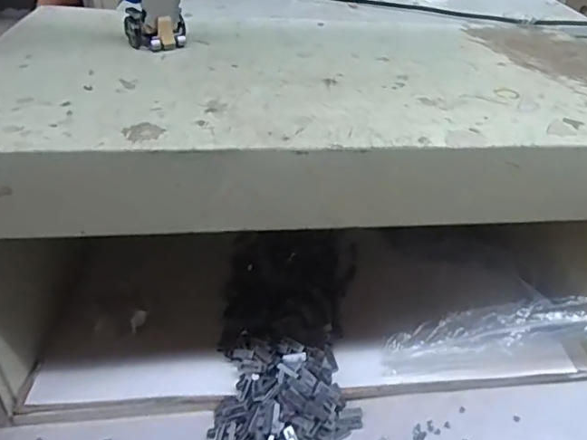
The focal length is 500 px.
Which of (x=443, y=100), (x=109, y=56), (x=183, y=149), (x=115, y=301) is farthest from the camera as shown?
(x=115, y=301)

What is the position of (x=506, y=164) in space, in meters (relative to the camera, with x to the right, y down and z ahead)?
(0.151, -0.040, 0.339)

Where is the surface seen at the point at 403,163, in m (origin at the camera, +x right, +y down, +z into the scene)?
(0.075, -0.039, 0.335)

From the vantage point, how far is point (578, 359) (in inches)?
20.37

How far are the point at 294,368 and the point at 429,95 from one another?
279mm

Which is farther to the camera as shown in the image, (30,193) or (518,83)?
(518,83)

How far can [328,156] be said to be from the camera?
33.2cm

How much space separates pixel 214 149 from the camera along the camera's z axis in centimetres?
32.7

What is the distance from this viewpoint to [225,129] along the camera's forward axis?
0.343 meters

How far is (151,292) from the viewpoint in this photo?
0.571m

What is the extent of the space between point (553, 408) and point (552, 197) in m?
0.244

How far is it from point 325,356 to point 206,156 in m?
0.267

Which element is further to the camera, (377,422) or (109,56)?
(377,422)

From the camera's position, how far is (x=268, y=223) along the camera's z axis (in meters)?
0.363

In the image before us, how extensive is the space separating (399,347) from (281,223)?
0.220 meters

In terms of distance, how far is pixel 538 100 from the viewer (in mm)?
387

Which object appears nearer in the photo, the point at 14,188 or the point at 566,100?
the point at 14,188

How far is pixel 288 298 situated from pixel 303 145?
9.90 inches

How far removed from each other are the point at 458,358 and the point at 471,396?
0.131ft

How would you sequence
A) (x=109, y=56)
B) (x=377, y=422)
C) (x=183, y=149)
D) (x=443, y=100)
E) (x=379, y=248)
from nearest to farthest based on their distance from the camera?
(x=183, y=149) → (x=443, y=100) → (x=109, y=56) → (x=377, y=422) → (x=379, y=248)

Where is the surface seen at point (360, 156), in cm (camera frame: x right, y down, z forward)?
(4.5, -4.4, 33.3)

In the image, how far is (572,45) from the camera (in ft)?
1.654

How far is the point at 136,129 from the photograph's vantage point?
0.339 metres
